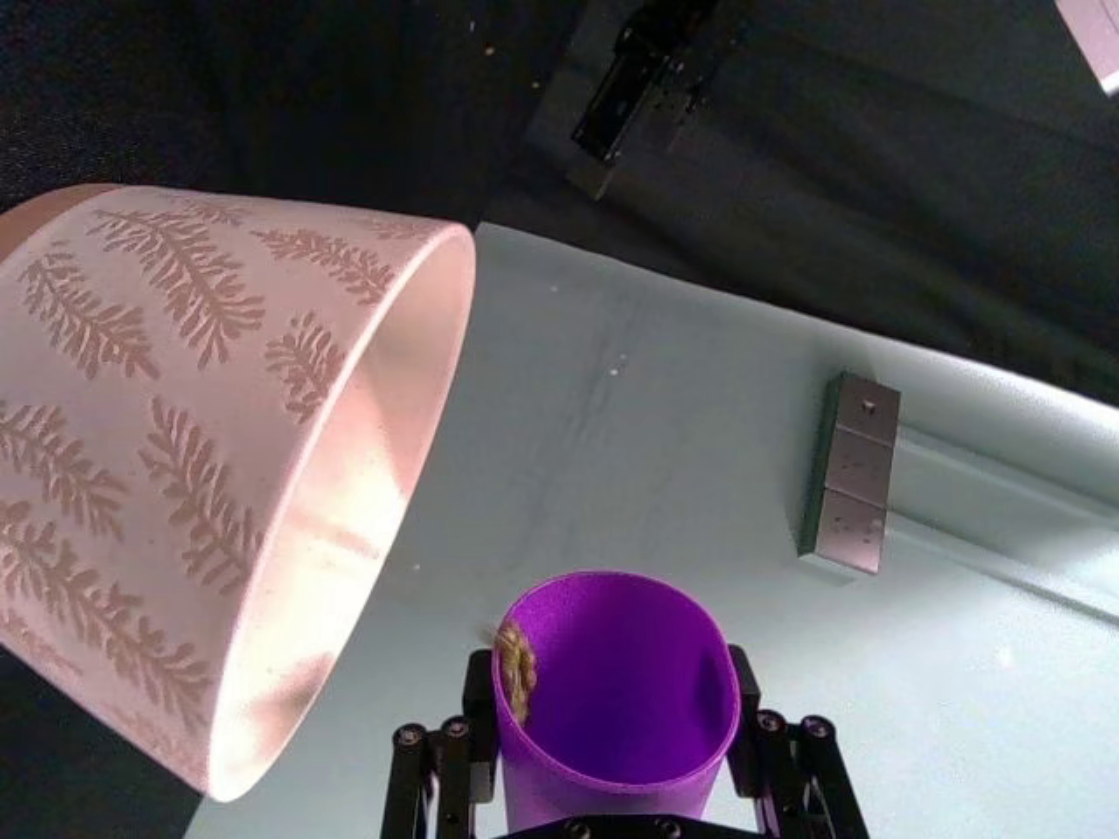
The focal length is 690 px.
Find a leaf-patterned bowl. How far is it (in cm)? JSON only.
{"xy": [228, 367], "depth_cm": 10.0}
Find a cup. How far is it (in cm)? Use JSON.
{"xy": [635, 703], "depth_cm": 16.1}
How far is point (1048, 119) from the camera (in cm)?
69.7
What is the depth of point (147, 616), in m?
0.098
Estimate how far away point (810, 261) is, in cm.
88.5
